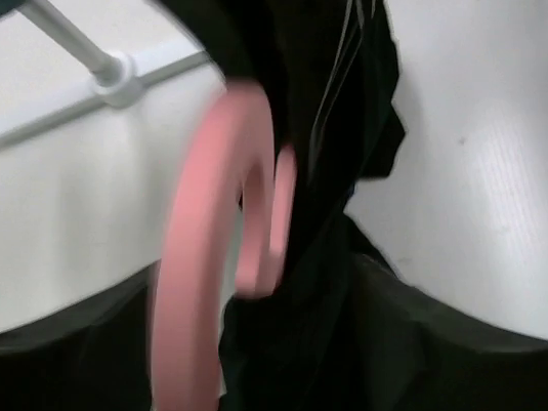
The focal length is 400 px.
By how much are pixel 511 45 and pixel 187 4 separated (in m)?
0.365

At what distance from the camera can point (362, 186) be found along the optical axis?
37.0cm

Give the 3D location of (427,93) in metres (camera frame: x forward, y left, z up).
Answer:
(0.378, -0.145, 0.105)

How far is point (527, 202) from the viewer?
1.088 ft

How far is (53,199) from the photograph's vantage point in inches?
17.92

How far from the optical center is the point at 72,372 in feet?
0.239

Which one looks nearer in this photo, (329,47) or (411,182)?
(329,47)

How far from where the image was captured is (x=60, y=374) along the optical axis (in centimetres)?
6.9

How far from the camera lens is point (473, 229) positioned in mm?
337

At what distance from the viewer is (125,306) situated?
0.097 meters

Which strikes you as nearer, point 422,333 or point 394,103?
point 422,333

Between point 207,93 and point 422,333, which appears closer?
point 422,333

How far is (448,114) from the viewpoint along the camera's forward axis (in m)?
0.368

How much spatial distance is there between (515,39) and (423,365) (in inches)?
15.82

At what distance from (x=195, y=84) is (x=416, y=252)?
0.291 m

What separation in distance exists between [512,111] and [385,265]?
0.586 ft

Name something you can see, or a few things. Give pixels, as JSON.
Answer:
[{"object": "blurred pink hanger hook", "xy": [199, 275]}]

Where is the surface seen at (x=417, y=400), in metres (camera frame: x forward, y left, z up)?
(0.074, -0.027, -0.037)
